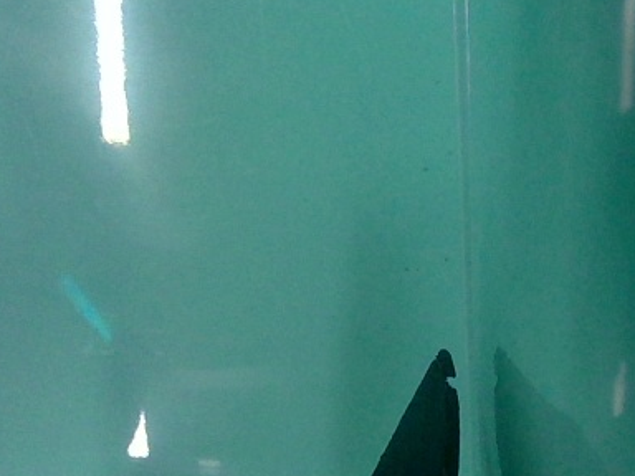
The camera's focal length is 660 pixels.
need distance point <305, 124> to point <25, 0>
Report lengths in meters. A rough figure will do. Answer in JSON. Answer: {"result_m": 0.05}
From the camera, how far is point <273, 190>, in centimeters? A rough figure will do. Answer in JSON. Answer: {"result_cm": 12}
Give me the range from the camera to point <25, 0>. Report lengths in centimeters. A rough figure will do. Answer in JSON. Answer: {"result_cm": 12}
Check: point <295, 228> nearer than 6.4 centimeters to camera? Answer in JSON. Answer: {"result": false}
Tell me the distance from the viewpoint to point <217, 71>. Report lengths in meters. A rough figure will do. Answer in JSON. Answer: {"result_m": 0.12}
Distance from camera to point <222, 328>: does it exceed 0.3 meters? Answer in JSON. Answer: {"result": false}
